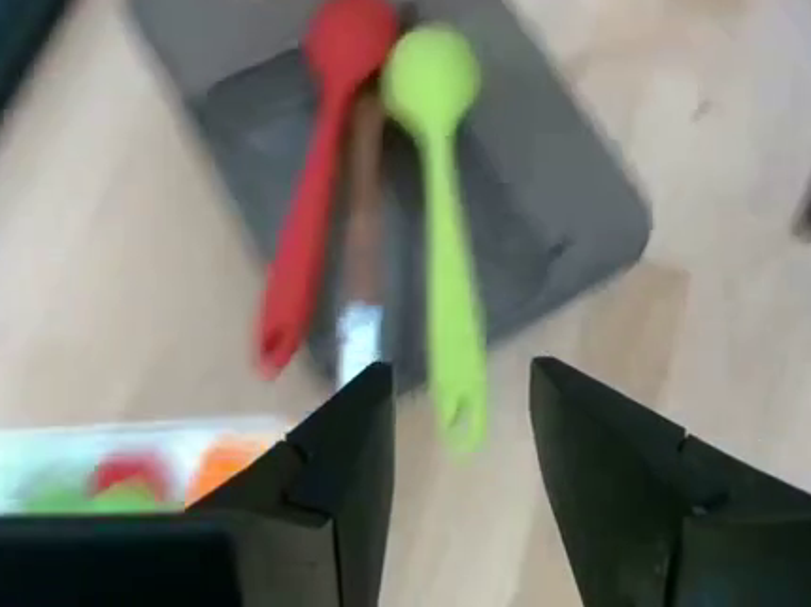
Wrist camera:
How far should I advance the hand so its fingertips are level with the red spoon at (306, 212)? 0.120 metres
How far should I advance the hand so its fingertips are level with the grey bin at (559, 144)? 0.217 metres
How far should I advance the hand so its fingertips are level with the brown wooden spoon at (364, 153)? 0.155 metres
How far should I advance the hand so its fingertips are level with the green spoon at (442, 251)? 0.105 metres
